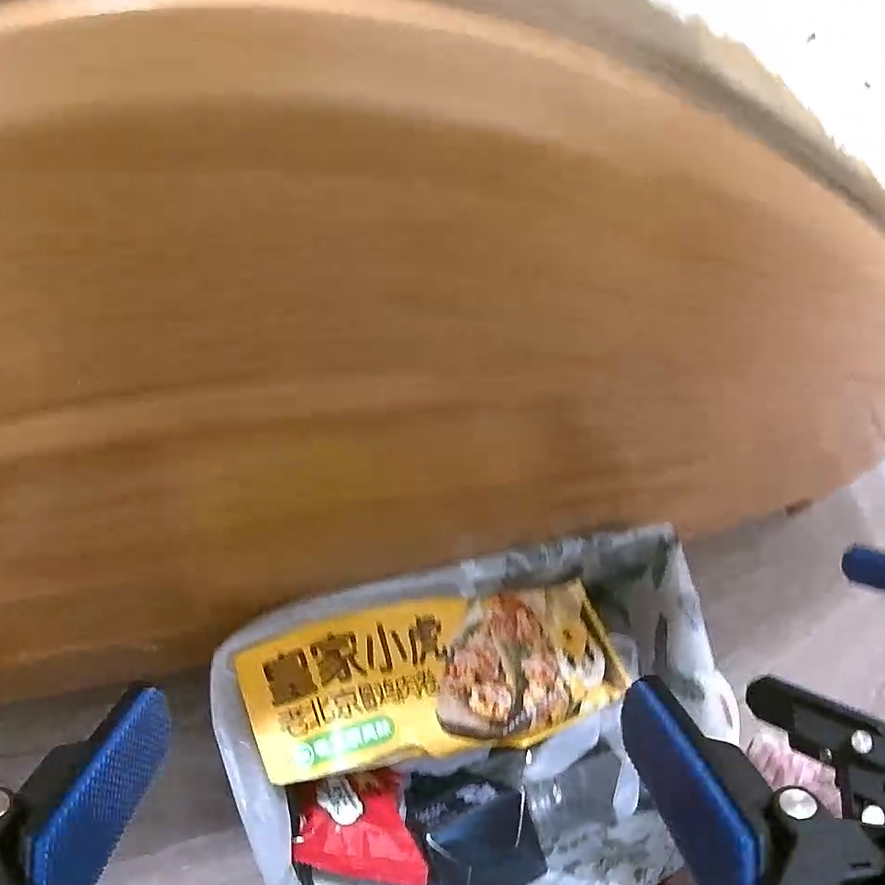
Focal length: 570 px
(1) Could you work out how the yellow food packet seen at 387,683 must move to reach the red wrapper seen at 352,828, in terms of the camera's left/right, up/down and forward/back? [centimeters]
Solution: 1.7 to the left; 7.2 down; 0.0 back
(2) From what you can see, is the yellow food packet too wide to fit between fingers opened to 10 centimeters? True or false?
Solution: False.
